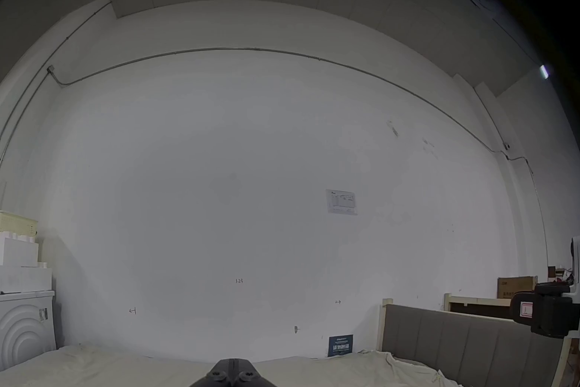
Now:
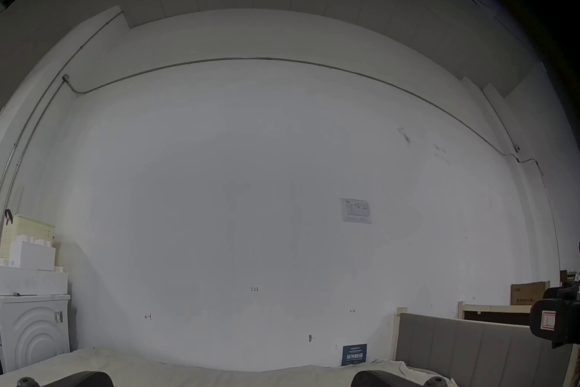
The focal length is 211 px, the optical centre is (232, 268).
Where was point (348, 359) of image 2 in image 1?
[335, 350]
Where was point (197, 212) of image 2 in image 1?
[180, 204]
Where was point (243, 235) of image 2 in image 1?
[227, 227]
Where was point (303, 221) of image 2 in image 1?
[288, 213]
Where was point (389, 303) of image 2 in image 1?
[375, 295]
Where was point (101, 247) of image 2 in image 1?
[84, 241]
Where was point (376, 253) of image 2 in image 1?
[361, 245]
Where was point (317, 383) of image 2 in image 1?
[304, 375]
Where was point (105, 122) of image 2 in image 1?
[89, 113]
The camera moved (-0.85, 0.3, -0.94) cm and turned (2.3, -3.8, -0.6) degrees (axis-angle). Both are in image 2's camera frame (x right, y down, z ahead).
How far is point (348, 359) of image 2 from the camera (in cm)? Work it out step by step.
In image 1: (335, 350)
Lens distortion: too large to triangulate
Depth ≈ 109.7 cm
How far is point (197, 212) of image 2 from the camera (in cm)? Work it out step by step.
In image 1: (180, 204)
Lens distortion: small
Without the rotation = (180, 204) rotated by (-2.3, 3.8, 0.6) degrees = (196, 214)
Shift in y = 214 - 212 = 2 px, too small to triangulate
Depth ≈ 124.4 cm
